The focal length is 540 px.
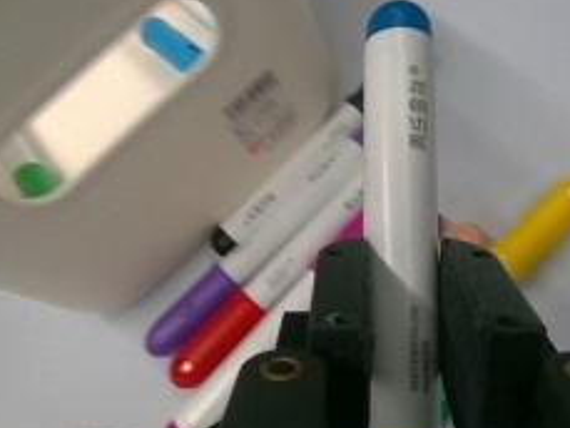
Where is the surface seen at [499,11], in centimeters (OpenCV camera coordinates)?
(10.1, -9.6, 25.0)

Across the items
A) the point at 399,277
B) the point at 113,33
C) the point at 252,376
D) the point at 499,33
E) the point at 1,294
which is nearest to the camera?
the point at 252,376

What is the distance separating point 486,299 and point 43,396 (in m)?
0.23

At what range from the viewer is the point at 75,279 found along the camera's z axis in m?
0.22

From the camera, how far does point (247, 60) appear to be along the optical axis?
0.19 metres

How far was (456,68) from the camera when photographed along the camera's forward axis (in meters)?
0.25

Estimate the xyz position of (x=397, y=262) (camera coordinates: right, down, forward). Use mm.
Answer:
(20, 9, 95)

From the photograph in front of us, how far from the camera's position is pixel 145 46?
0.32m

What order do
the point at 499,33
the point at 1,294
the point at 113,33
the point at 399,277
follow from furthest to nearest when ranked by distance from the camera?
the point at 1,294 > the point at 499,33 > the point at 113,33 > the point at 399,277

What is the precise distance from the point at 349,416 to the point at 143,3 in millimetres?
129

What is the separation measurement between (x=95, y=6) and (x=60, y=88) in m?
0.03

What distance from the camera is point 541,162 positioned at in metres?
0.21

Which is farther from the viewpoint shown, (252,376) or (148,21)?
(148,21)

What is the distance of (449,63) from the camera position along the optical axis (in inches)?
9.78

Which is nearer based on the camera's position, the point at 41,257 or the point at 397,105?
the point at 397,105

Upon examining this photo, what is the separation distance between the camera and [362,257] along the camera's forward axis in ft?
0.31

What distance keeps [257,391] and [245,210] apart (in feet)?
0.58

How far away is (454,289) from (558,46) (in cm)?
19.3

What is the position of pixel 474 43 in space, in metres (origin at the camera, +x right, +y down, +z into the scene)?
(0.088, -0.080, 0.248)

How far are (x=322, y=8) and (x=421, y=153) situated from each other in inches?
8.44

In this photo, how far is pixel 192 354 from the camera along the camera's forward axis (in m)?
0.22

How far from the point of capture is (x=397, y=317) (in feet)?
0.30

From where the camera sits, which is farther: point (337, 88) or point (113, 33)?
point (337, 88)
